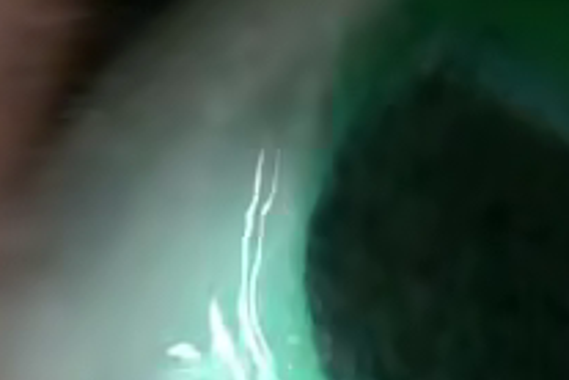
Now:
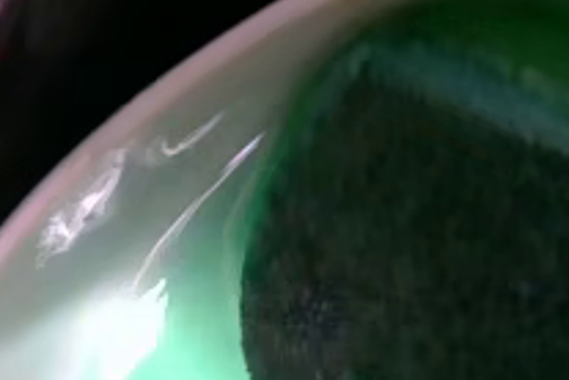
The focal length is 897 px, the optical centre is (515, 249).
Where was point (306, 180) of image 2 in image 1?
moved
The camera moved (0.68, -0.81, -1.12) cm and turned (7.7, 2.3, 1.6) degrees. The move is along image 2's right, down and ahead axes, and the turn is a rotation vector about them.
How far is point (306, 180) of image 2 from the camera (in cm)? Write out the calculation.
In image 1: it moved, so can't triangulate
Estimated depth: about 8.8 cm
